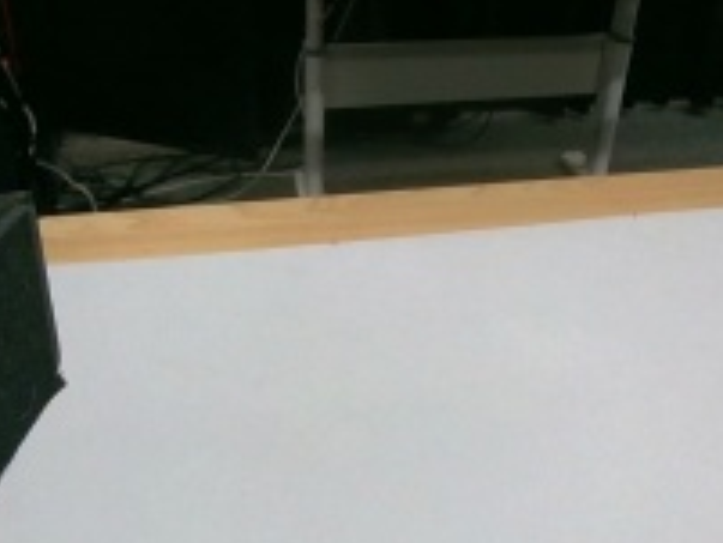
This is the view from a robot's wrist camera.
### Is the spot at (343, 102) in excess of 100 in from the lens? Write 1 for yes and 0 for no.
0

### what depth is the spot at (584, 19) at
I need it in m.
About 2.302 m from the camera.

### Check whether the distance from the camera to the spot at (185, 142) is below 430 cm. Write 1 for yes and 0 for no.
1

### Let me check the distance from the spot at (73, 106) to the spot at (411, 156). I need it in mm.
It comes to 940 mm.

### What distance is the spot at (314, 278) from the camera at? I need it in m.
Looks like 0.450 m.

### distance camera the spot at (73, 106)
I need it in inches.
Around 83.0 in.

